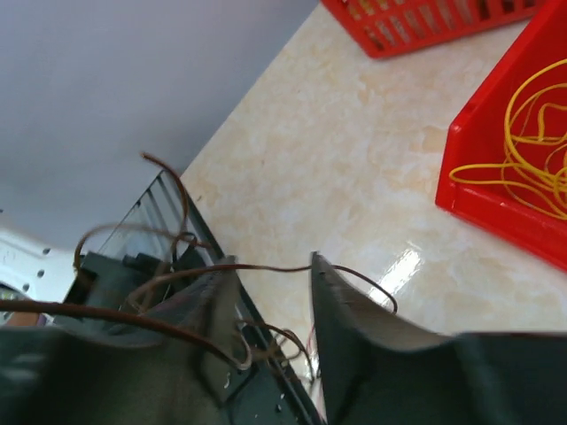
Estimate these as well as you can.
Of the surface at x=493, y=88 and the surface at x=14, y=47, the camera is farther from the surface at x=14, y=47.
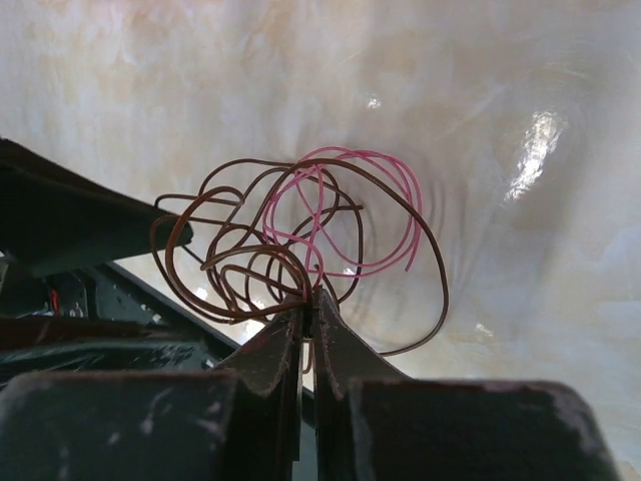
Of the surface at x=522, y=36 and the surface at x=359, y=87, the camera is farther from the surface at x=359, y=87.
